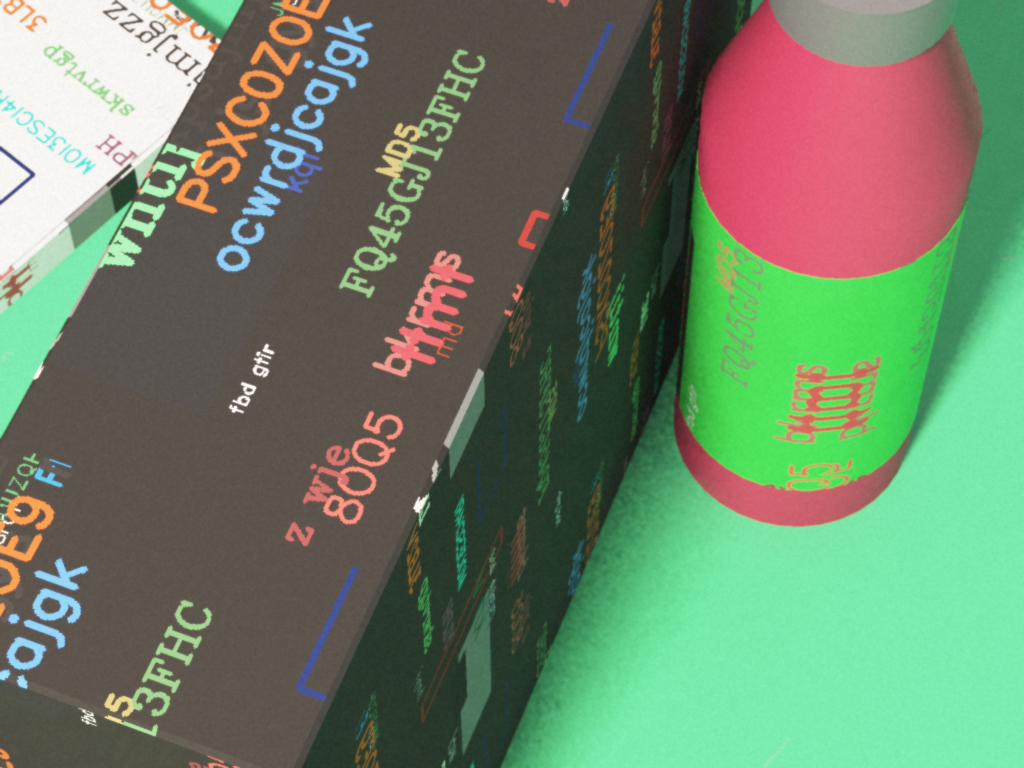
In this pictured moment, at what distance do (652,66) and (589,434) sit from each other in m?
0.082

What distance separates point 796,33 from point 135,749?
0.504 ft

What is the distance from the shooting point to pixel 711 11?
0.481 meters

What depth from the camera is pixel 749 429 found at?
0.526m

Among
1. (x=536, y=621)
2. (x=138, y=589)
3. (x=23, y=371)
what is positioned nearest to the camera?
(x=138, y=589)

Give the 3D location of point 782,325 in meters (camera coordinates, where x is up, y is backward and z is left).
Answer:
(0.010, -0.492, -0.047)

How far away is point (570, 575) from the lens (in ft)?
1.749

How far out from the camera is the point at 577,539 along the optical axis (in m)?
0.527

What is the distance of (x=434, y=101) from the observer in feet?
1.376

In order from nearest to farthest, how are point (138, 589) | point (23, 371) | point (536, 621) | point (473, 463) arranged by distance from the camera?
point (138, 589) < point (473, 463) < point (536, 621) < point (23, 371)

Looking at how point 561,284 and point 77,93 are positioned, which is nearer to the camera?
point 561,284

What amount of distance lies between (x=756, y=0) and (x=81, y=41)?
0.146 m

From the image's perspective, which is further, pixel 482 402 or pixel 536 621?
pixel 536 621

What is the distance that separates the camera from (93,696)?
1.216 feet

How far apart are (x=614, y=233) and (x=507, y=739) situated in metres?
0.112

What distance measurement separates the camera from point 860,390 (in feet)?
1.674

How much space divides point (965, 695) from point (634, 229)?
12.1cm

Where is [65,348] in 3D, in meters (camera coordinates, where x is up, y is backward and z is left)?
(0.005, -0.398, 0.063)

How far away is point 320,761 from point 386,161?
0.091 m

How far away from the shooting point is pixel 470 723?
480 mm

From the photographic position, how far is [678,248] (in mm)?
531

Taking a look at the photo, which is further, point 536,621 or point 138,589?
point 536,621

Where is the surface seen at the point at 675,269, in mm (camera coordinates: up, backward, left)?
(22, -536, -31)
